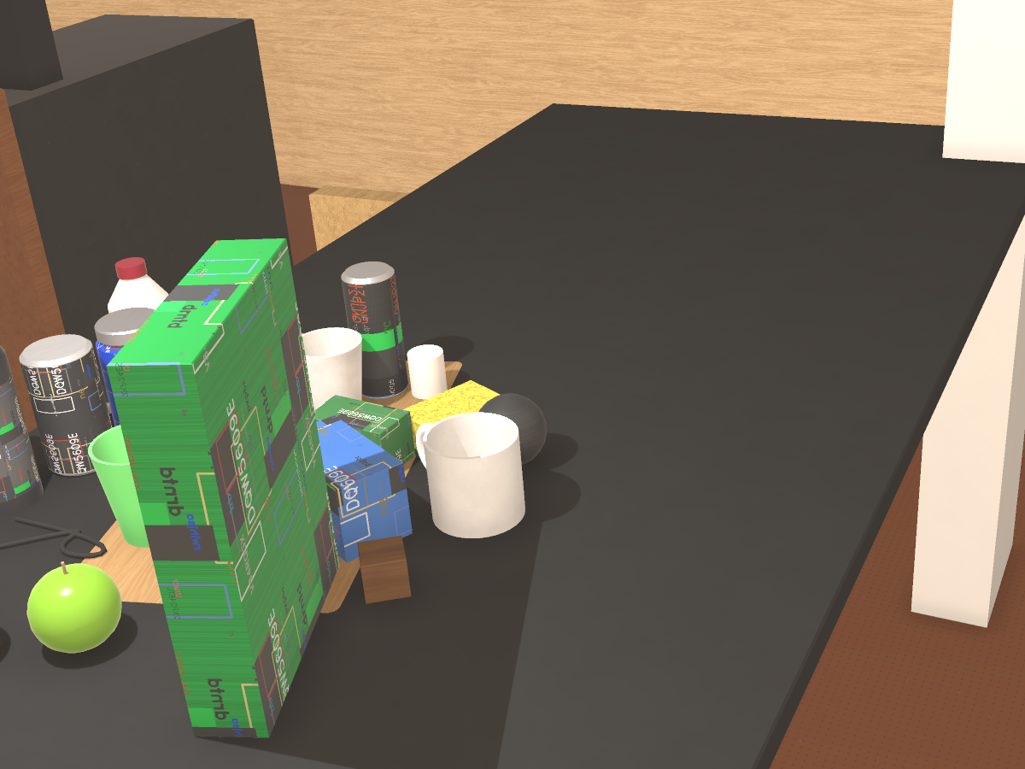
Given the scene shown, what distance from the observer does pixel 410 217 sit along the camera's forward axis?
1.86 meters

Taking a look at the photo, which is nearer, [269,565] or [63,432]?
[269,565]

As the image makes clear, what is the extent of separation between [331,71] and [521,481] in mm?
3463

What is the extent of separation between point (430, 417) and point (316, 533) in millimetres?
229

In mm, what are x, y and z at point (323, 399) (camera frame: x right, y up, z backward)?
(-184, -15, -1306)

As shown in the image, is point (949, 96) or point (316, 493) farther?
point (949, 96)

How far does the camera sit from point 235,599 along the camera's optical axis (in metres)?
0.87

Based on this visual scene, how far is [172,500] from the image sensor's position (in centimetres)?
84.0

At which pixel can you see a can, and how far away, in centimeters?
(66, 400), 123.7 centimeters

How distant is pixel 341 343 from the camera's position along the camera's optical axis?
52.77 inches

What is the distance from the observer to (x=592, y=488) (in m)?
1.18

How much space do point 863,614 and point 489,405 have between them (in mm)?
1295

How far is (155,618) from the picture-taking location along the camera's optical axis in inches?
41.70

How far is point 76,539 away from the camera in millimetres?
1174

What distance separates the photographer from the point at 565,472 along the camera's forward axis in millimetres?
1212

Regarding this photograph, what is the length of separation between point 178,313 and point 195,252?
2.62 metres

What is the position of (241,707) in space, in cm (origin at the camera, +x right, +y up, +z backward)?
(-18.5, -21.9, -91.2)

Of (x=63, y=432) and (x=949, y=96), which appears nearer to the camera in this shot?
(x=63, y=432)
